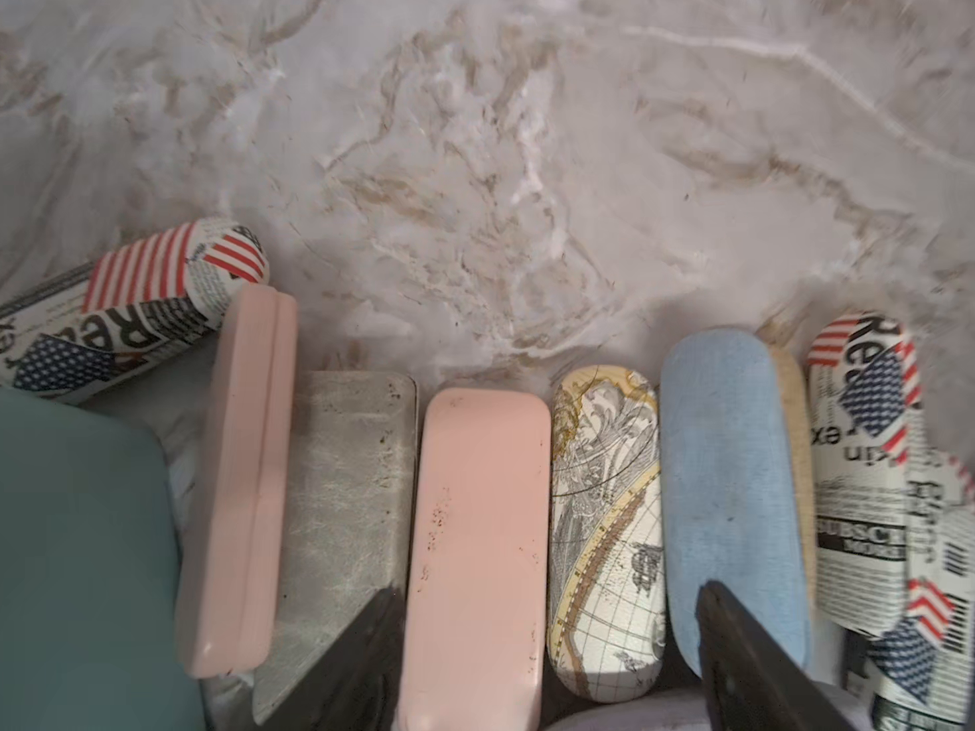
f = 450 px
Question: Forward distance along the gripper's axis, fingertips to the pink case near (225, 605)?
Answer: ~2.2 in

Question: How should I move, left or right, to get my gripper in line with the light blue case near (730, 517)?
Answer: Right

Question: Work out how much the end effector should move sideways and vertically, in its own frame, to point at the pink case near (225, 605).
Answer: 5.2 in to the left; 3.1 in down

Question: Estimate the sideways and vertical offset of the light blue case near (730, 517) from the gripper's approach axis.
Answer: 3.3 in to the right; 2.7 in down

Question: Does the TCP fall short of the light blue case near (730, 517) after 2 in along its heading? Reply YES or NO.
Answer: YES

